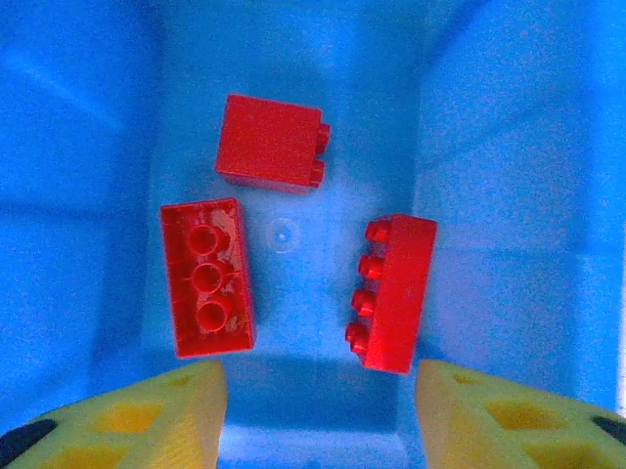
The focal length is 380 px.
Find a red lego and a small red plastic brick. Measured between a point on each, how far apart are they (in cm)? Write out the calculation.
Red lego: pixel (202, 232), depth ≈ 16.6 cm
Small red plastic brick: pixel (387, 303), depth ≈ 15.7 cm
Difference across the image ≈ 8.4 cm
Depth difference = 16.6 - 15.7 = 0.9 cm
Straight-line distance = √(difference across the image² + depth difference²) = √(8.4² + 0.9²) = 8.4 cm
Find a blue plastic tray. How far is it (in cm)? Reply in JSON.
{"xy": [474, 114], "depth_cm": 13.9}
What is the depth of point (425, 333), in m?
0.161
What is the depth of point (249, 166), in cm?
15.4
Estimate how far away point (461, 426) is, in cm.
6.6
